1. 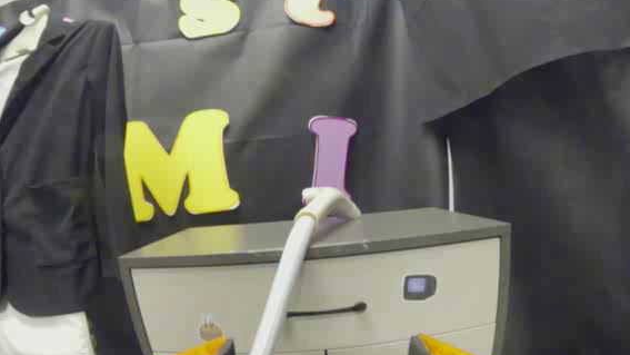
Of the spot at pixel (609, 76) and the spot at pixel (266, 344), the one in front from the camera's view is the spot at pixel (266, 344).
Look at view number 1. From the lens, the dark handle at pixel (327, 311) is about 16.5 inches away.
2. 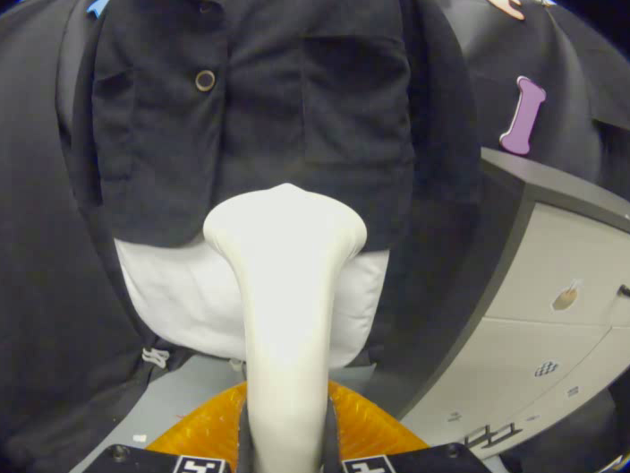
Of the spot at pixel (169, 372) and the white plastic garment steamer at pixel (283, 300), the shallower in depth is the white plastic garment steamer at pixel (283, 300).
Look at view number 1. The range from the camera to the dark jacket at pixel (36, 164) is 18.6 inches.
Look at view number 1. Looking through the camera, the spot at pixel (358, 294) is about 16.7 inches away.
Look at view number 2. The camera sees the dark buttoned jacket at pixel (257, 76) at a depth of 9.1 inches.
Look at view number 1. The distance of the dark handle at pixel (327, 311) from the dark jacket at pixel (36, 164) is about 21.5 inches.
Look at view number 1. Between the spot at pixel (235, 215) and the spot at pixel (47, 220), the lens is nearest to the spot at pixel (47, 220).
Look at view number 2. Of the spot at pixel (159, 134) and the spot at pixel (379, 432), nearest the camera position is the spot at pixel (379, 432).
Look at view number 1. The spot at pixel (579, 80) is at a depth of 19.0 inches.
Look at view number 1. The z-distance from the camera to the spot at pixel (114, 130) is 22.1 inches.
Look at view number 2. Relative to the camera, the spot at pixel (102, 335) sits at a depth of 32.5 inches.
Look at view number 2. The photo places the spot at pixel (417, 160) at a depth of 11.6 inches.
